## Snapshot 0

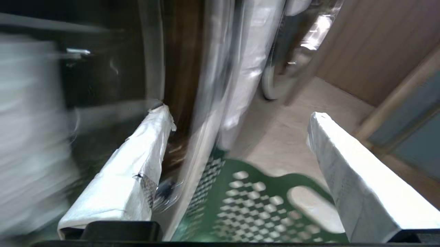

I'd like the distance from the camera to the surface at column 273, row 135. About 96.9 cm.
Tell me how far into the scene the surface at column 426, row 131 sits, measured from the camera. About 76.4 cm.
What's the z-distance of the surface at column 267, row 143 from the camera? About 93.1 cm.
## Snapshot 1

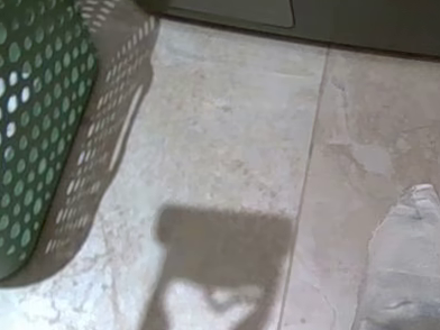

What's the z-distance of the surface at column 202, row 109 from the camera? About 88.5 cm.
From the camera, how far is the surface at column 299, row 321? About 76.4 cm.
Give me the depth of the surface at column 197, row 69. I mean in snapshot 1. About 90.6 cm.
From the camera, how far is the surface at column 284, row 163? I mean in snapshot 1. About 83.9 cm.
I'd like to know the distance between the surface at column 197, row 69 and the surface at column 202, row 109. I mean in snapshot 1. About 5.3 cm.
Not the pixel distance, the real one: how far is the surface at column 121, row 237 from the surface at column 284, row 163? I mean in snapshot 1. About 19.8 cm.
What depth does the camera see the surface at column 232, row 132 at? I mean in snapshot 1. About 86.6 cm.
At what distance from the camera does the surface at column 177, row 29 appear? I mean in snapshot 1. About 93.3 cm.
